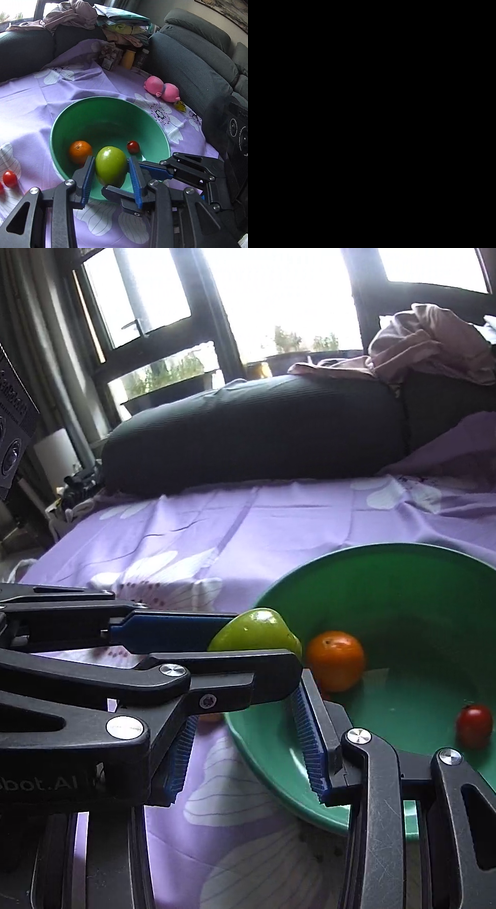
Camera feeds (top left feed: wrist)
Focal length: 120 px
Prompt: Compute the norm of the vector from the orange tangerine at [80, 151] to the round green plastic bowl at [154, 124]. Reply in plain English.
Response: About 0.161 metres.

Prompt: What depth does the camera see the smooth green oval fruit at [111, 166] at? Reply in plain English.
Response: Roughly 0.104 metres.

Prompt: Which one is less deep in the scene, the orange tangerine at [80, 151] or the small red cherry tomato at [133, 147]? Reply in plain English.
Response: Pretty sure it's the orange tangerine.

